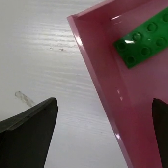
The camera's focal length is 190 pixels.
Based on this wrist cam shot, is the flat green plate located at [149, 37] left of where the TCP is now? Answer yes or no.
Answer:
No
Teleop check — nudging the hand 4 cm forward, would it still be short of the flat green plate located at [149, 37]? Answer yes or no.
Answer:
Yes
